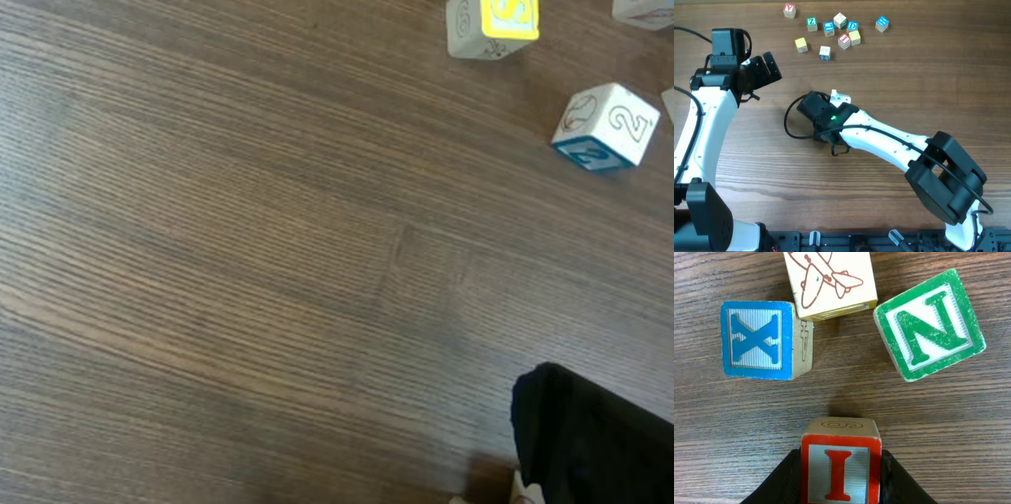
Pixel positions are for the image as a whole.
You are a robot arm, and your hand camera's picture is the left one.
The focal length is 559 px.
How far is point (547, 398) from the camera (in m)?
0.091
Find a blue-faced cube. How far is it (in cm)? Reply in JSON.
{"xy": [606, 129], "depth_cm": 26.0}
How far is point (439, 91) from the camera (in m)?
0.278
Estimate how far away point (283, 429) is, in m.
0.249
